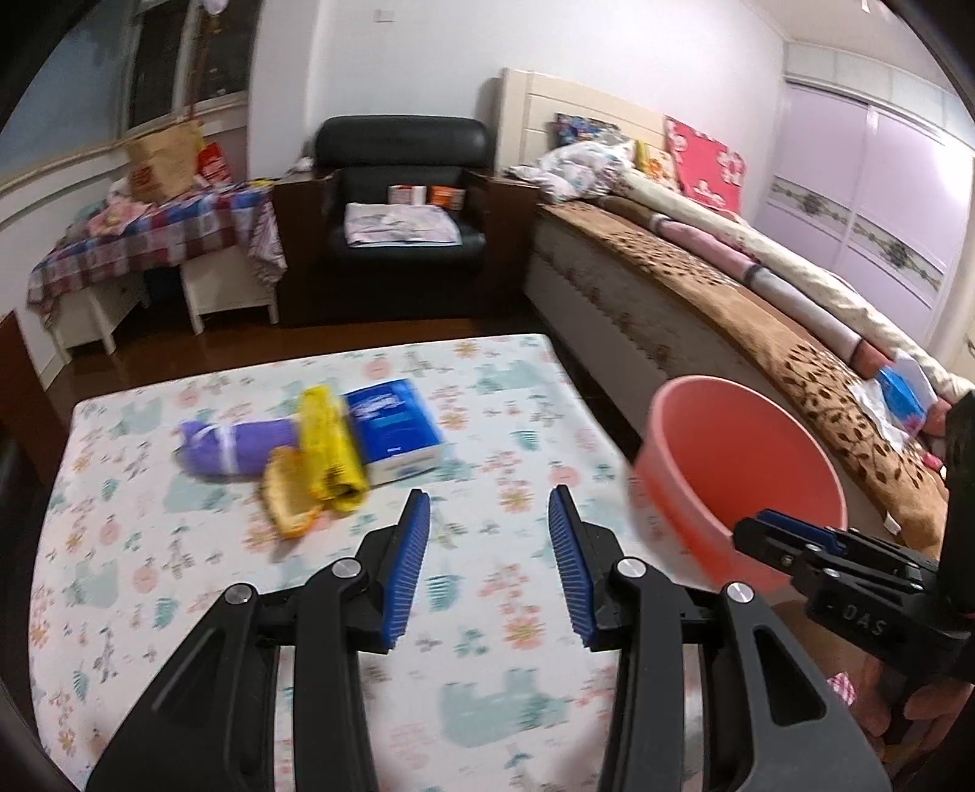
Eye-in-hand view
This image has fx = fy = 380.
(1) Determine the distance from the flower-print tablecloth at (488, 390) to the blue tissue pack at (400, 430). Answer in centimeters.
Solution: 10.8 cm
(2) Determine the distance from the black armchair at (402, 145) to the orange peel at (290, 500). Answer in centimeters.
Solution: 163.9 cm
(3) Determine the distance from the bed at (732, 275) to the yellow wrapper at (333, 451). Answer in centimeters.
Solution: 98.8 cm
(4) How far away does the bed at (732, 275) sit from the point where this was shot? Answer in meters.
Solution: 0.783 m
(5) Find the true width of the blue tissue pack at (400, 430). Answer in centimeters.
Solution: 5.4 cm
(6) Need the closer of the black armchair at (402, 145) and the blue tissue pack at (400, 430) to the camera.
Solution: The blue tissue pack
